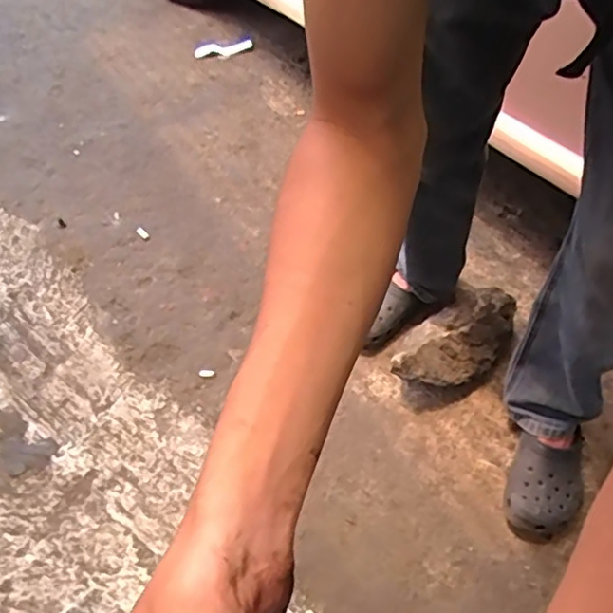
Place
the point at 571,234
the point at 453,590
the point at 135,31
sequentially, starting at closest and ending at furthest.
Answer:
the point at 571,234 → the point at 453,590 → the point at 135,31

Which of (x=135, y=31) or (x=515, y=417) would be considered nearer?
(x=515, y=417)

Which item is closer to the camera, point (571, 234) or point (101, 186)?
point (571, 234)

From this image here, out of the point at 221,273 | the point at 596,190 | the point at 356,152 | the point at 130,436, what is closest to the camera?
the point at 356,152

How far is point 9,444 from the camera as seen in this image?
106.2 centimetres

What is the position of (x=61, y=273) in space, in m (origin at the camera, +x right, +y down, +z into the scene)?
(-0.491, -0.066, 1.251)

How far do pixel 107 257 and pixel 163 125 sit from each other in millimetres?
402

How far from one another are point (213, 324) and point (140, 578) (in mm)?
443

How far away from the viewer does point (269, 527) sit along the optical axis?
27.8cm

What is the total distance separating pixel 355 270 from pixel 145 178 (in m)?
1.158

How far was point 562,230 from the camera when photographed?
4.355ft

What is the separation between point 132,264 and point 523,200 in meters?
0.834

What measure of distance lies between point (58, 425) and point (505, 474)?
751mm

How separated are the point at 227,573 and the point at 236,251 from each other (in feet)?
3.452

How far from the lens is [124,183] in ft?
4.559

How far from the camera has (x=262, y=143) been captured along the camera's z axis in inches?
57.51

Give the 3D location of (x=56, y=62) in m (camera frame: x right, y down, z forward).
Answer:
(-0.659, -0.644, 1.648)

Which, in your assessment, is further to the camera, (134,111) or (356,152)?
(134,111)

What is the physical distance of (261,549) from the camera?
0.272 metres

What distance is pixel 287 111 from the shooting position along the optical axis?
4.938ft

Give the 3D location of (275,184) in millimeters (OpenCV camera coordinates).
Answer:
(-68, -267, 1368)

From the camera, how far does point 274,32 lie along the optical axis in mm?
1730

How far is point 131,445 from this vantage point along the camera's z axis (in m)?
1.049
